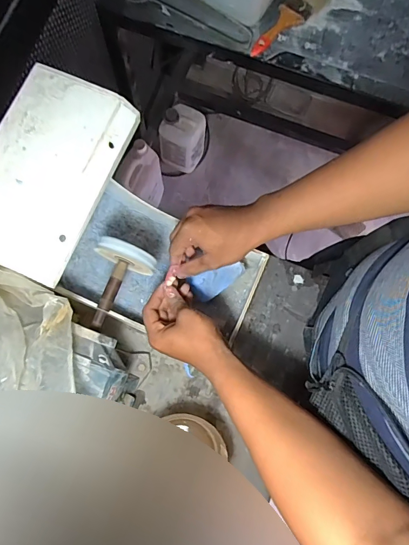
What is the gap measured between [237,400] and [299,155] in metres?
1.239

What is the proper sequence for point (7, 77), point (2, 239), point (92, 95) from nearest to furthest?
point (2, 239)
point (92, 95)
point (7, 77)

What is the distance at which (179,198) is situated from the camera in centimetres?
146.9

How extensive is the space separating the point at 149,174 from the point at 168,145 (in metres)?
0.176

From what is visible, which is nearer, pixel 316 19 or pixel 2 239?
pixel 2 239

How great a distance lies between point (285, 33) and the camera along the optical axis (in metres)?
0.783

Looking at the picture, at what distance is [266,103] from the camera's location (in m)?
1.568

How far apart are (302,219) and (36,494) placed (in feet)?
1.341

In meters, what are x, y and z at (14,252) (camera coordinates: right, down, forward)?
(-0.165, -0.017, 0.331)

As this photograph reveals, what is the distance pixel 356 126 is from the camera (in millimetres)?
1529

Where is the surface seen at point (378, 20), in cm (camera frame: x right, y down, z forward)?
(34.0, -49.3, 80.5)

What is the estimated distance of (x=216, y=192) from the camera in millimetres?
1528

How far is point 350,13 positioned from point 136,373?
31.75 inches

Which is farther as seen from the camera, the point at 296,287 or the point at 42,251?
the point at 296,287

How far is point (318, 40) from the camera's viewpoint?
794mm

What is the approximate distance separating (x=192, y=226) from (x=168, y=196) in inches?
40.15

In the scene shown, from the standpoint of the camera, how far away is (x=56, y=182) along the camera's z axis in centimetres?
34.7

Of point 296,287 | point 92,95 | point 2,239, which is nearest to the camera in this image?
point 2,239

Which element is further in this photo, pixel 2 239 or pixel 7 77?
pixel 7 77

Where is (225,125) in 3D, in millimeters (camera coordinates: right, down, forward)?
(76, -550, 1490)

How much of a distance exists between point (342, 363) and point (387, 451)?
0.087 m

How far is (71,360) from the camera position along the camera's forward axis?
1.436 ft

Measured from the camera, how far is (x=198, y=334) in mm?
482
